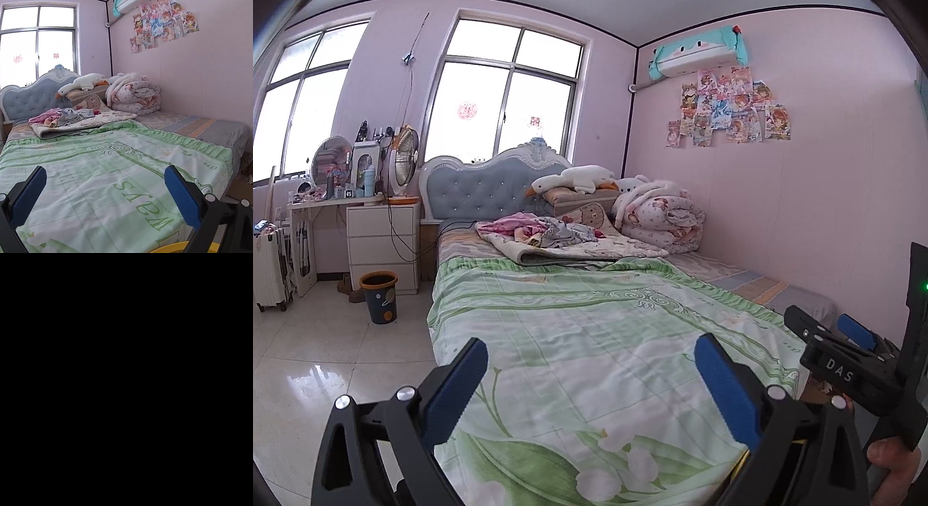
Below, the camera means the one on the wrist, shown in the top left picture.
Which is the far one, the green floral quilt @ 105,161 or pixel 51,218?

The green floral quilt @ 105,161 is deeper.

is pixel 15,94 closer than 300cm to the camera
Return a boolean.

True

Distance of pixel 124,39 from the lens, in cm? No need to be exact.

Maybe 225cm.

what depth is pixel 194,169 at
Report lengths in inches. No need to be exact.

It's about 20in away.

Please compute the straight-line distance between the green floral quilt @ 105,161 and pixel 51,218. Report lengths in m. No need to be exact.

Estimated: 0.36m.

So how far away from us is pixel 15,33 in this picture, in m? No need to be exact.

1.57m from the camera.

